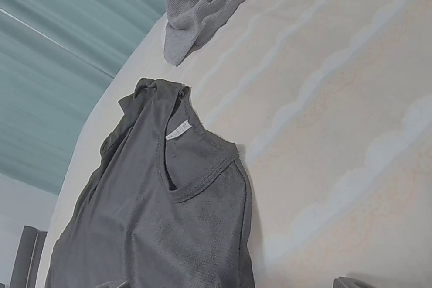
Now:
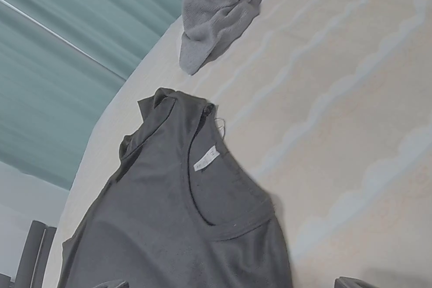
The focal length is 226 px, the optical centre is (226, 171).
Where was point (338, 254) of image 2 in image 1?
[341, 243]
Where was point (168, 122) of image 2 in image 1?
[147, 112]
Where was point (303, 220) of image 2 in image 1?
[298, 206]
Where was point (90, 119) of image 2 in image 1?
[79, 120]
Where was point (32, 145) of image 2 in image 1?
[21, 148]
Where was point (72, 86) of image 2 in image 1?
[59, 87]
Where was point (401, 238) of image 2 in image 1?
[414, 221]
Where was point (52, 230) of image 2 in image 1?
[43, 234]
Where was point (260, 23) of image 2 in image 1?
[245, 8]
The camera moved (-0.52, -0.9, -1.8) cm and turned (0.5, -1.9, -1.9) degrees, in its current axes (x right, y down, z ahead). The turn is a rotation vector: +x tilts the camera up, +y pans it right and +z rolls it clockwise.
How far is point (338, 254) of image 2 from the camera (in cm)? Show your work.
In image 1: (341, 243)
Lens distortion: too large to triangulate
Estimated depth ~ 11.8 cm
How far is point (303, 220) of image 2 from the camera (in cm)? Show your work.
In image 1: (298, 206)
Lens distortion: small
Corrected for the turn = (298, 206) rotated by (-0.5, 1.9, 1.9) degrees = (305, 211)
Parallax in y = 211 - 220 = -9 px, too small to triangulate
Estimated depth ~ 14.4 cm
